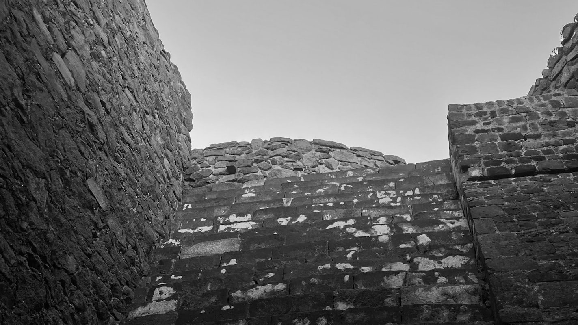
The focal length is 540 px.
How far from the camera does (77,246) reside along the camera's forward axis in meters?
4.00

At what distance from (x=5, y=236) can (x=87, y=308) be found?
3.03 ft

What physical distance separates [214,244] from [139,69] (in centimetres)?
221

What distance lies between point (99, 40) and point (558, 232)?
4337 millimetres

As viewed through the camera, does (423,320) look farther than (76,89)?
No

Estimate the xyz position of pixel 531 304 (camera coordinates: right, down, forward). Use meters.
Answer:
(1.54, 0.90, 3.43)

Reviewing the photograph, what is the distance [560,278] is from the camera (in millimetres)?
3582

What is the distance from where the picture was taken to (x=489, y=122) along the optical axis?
5.65 meters

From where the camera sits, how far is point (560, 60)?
607cm

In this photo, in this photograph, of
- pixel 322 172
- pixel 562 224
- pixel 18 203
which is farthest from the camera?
pixel 322 172

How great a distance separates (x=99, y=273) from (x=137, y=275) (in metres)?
0.61

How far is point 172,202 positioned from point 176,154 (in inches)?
31.7

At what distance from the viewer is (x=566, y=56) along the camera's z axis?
19.5 feet

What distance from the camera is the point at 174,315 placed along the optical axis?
4.30 meters

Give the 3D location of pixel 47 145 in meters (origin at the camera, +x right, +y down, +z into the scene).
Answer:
(-1.72, -0.12, 3.88)

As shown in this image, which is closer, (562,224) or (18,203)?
(18,203)

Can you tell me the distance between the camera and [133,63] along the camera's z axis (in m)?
5.94

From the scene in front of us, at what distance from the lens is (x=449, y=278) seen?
4.13 metres

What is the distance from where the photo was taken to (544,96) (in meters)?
5.79

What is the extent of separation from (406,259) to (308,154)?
127 inches

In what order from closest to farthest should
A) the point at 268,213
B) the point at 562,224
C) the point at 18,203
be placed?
the point at 18,203
the point at 562,224
the point at 268,213

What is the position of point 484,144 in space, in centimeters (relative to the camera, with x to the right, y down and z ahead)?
(195, -18, 538)
